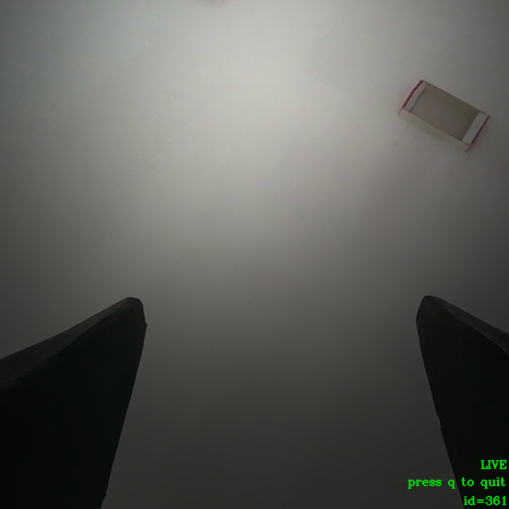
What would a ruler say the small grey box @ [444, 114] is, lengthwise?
Roughly 6.8 cm.

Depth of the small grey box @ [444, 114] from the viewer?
Roughly 39.7 cm.

